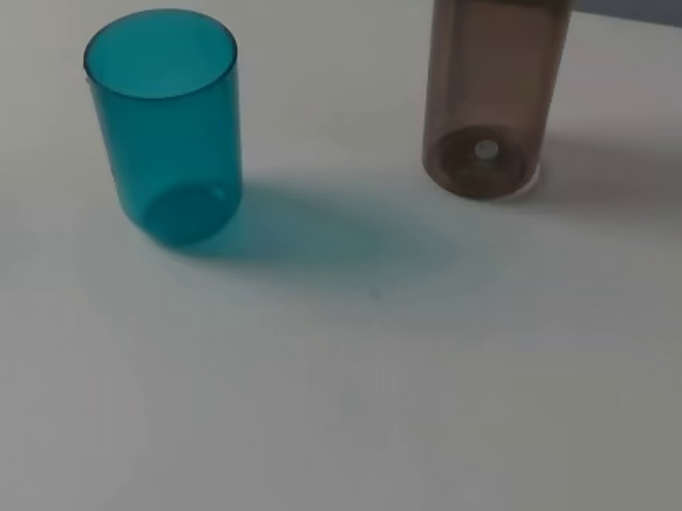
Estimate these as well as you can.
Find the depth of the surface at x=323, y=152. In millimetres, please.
About 559 mm from the camera.
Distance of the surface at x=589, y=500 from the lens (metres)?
The surface at x=589, y=500 sits about 0.411 m away.
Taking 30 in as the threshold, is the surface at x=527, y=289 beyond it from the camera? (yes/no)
no
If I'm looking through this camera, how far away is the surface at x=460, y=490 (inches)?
16.2 in or so.
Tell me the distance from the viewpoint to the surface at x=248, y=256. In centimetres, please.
Roughly 50.4 cm.
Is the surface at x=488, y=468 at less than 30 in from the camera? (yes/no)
yes
